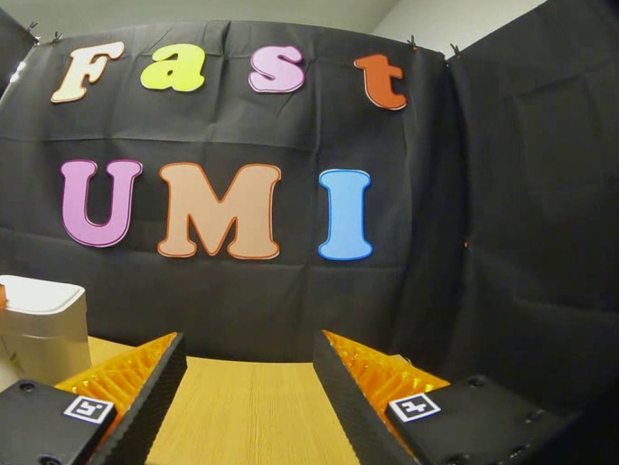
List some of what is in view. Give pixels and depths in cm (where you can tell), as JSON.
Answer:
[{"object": "wooden desktop", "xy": [244, 425], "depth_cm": 45.8}, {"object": "white garbage bin", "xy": [36, 330]}]

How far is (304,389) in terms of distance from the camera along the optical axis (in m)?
0.651

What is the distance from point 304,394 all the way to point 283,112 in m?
0.903

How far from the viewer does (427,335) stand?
3.008 feet

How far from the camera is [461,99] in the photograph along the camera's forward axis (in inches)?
40.31

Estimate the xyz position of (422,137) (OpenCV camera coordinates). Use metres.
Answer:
(0.408, -0.364, 0.939)

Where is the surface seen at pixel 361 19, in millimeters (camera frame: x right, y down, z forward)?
(673, -2299, 2174)

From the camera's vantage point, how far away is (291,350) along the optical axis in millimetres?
824

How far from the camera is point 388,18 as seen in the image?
1.935m

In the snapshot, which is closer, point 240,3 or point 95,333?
point 95,333

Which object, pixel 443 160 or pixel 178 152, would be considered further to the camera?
pixel 443 160

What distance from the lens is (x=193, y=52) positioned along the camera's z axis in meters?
0.822

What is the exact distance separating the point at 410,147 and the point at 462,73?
57.5 cm

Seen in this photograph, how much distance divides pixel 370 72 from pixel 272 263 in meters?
0.842

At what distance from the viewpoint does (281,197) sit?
83.9 cm

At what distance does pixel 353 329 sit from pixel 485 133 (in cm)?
92.0

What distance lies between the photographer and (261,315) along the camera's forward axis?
2.669 feet
